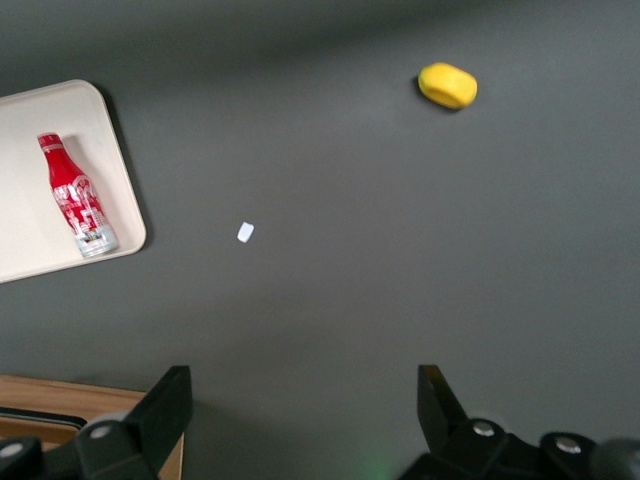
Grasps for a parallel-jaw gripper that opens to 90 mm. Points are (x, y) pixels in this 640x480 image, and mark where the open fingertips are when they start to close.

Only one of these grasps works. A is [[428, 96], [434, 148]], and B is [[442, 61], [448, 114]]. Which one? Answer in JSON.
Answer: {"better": "B", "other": "finger_hits_object"}

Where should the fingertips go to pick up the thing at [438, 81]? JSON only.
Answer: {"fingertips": [[434, 108], [455, 65]]}

